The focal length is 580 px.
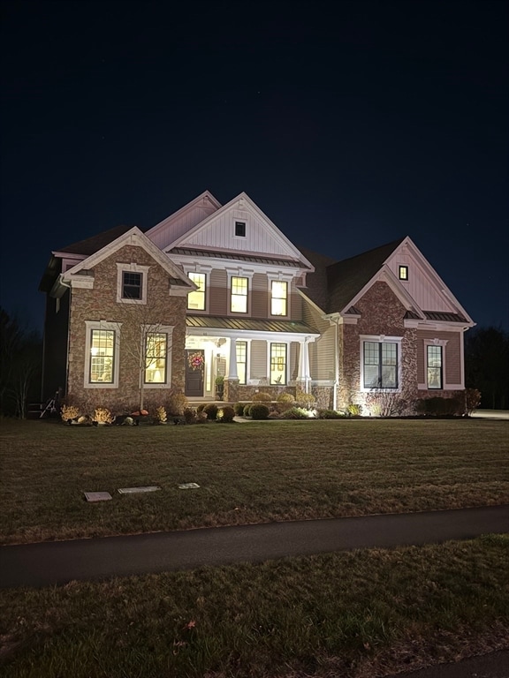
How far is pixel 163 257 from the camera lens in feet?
74.8

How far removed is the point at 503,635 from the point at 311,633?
158 cm

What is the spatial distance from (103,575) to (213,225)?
2200 centimetres

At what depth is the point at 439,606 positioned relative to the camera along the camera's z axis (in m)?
5.05

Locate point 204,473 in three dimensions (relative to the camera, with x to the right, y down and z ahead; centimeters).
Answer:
(-93, 252, 1078)

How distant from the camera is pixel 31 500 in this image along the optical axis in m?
8.64

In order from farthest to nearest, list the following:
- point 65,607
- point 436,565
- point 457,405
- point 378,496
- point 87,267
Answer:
point 457,405 > point 87,267 > point 378,496 > point 436,565 > point 65,607

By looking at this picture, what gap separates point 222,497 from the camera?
29.5 feet

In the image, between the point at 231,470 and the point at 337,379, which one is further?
the point at 337,379

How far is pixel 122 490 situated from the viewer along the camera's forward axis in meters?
9.33

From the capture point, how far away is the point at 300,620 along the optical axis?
15.1ft

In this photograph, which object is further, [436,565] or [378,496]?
[378,496]

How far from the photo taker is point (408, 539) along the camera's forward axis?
23.5ft

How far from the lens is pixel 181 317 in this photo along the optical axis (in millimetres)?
23062

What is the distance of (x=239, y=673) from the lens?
389 cm

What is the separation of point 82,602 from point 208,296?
2152cm

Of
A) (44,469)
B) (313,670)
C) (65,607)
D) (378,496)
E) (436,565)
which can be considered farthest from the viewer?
(44,469)

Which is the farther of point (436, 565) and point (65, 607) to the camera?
point (436, 565)

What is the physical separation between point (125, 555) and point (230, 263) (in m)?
20.8

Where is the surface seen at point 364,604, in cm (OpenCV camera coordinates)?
(95, 230, 499)

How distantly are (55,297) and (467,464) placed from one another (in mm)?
20424

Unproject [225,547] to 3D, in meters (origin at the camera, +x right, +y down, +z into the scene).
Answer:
(-0.33, 2.43, 6.71)

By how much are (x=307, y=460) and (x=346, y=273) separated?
1822 centimetres
